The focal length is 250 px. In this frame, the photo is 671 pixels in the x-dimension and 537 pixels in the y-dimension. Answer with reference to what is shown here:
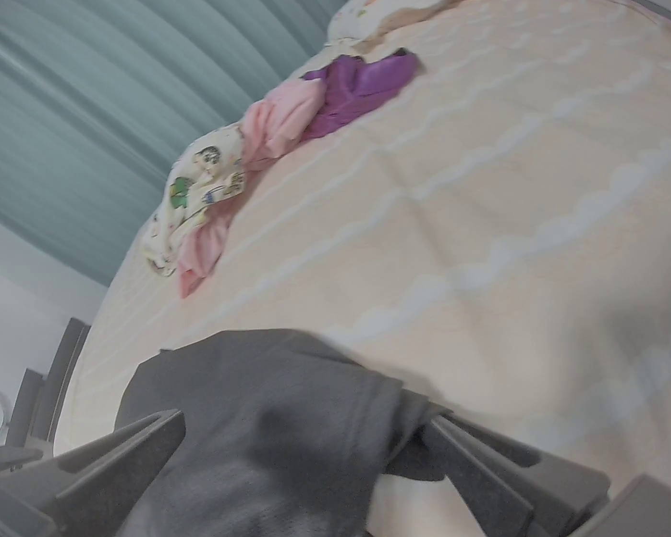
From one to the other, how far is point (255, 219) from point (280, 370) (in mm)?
215

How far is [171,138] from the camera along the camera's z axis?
1.26m

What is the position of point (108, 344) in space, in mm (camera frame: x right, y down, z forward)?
(-577, 191, 457)

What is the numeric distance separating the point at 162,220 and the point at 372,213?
294 millimetres

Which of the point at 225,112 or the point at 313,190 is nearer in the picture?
the point at 313,190

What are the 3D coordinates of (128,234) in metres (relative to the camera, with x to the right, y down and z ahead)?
(-1.717, -0.325, 1.641)

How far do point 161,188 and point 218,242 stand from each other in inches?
65.48

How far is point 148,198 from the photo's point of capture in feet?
4.89

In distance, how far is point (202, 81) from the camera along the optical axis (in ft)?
3.59

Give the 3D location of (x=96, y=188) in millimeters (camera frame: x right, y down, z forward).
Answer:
(-1730, -648, 1287)

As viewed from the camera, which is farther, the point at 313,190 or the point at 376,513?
the point at 313,190

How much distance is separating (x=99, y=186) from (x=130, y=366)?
1869 millimetres

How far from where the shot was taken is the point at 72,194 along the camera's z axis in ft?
4.05

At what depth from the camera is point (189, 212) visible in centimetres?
30.2

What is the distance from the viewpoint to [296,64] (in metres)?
1.16

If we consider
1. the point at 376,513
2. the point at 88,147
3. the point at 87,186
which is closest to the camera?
the point at 376,513

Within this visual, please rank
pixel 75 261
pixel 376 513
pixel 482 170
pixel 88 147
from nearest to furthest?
pixel 376 513 < pixel 482 170 < pixel 88 147 < pixel 75 261

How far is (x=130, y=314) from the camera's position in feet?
1.45

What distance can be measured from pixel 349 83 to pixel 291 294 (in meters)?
0.27

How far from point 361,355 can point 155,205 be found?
2007 millimetres

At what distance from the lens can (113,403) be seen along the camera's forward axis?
10.99 inches

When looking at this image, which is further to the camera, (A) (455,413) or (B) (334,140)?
(B) (334,140)

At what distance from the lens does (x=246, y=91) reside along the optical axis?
1203 mm
